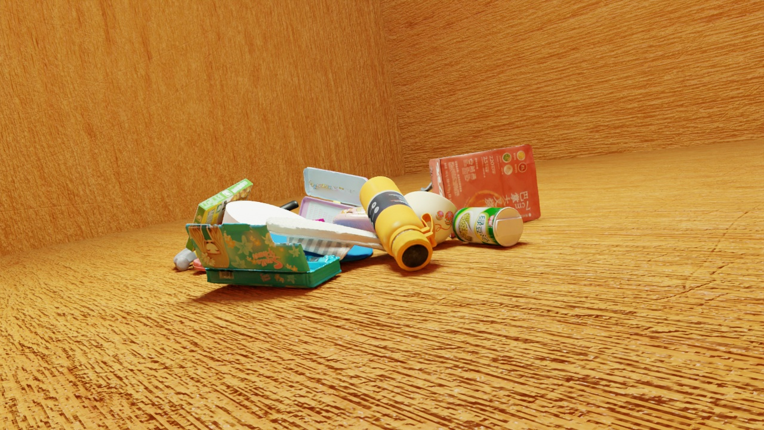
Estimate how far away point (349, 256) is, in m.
1.061
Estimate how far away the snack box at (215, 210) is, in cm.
125.7
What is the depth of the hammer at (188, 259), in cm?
132.8
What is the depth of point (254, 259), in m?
0.863
